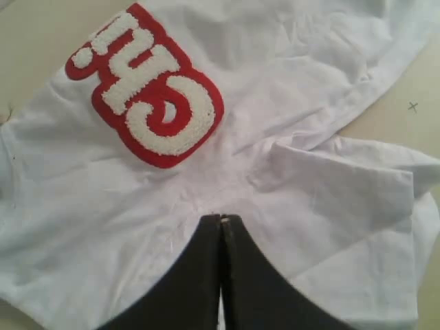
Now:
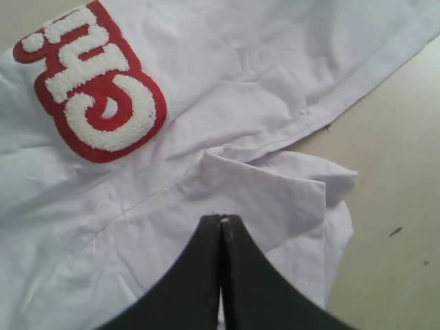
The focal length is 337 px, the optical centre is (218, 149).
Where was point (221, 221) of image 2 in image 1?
on the gripper
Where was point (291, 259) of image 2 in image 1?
[375, 255]
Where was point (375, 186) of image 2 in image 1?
out of view
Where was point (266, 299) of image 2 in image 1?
on the gripper
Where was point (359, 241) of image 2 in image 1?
out of view
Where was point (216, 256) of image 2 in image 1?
on the gripper
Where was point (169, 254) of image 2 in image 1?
hidden
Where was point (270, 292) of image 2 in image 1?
on the gripper
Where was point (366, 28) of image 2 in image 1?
out of view
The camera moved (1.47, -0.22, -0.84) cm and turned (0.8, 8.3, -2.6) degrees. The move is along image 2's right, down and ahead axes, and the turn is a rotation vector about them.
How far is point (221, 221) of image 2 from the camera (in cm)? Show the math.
Match in image 1: it moves with the camera, so can't triangulate
Depth ≈ 10.9 cm
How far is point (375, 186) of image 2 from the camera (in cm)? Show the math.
Match in image 1: out of view, so can't triangulate
Depth ≈ 29.6 cm
